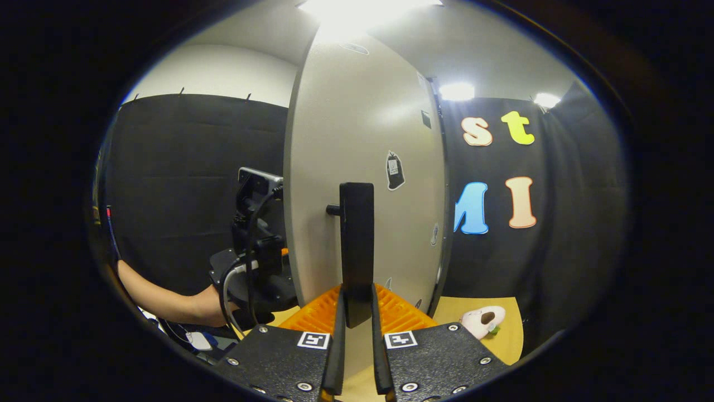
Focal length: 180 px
**Question:** i need the depth for the surface at x=367, y=217
**Answer:** 4.7 inches

**Question:** which of the surface at x=466, y=212 and the surface at x=222, y=108 does the camera see from farther away
**Answer:** the surface at x=466, y=212

**Question:** Depth reading at the surface at x=333, y=265?
**Answer:** 5.4 inches

